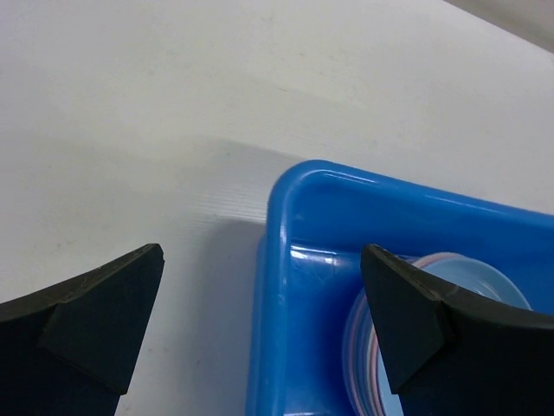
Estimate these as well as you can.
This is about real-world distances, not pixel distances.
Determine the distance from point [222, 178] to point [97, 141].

12.2 centimetres

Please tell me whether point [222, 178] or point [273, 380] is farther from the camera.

Point [222, 178]

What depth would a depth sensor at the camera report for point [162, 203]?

32.4 centimetres

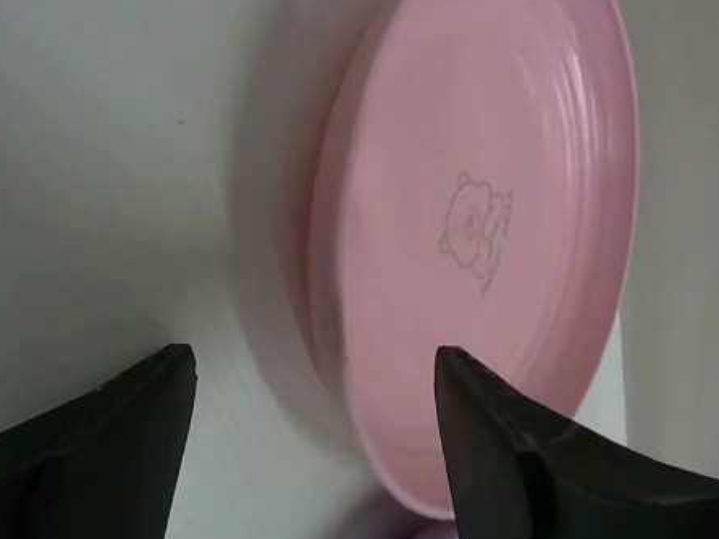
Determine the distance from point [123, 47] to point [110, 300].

5.4 centimetres

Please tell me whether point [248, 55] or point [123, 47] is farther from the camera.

Point [248, 55]

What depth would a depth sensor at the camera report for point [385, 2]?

17.9 centimetres

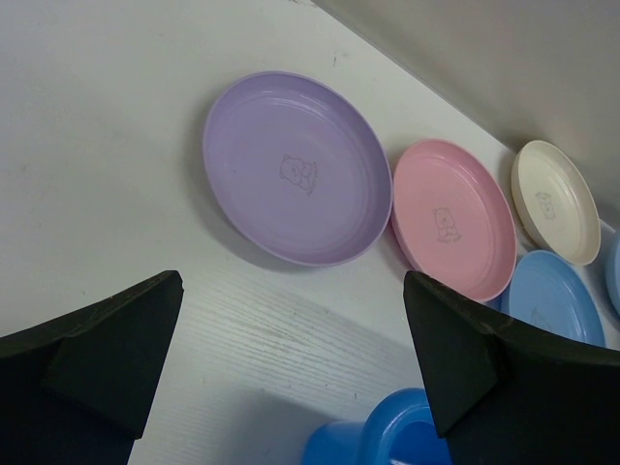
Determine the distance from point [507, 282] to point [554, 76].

28.6 centimetres

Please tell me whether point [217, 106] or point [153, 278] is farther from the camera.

Point [217, 106]

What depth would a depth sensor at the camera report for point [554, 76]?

49.6 centimetres

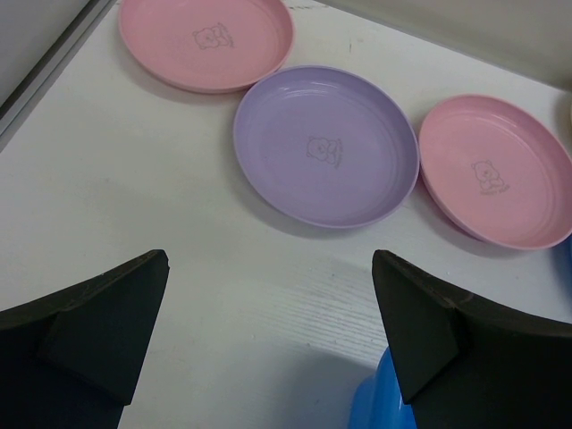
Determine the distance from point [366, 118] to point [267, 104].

11.6 centimetres

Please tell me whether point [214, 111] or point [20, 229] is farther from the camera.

Point [214, 111]

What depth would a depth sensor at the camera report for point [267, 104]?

38.6 centimetres

